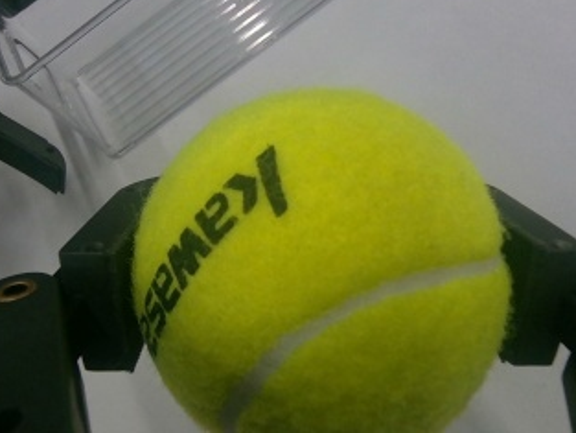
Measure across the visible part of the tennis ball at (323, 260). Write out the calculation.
Physical size ~ 6.1 cm
Edges: (135, 260), (501, 260)
Size in pixels = 501 - 135 = 366 px
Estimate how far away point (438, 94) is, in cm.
19.4
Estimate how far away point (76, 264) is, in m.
0.072
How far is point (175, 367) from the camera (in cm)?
6.3
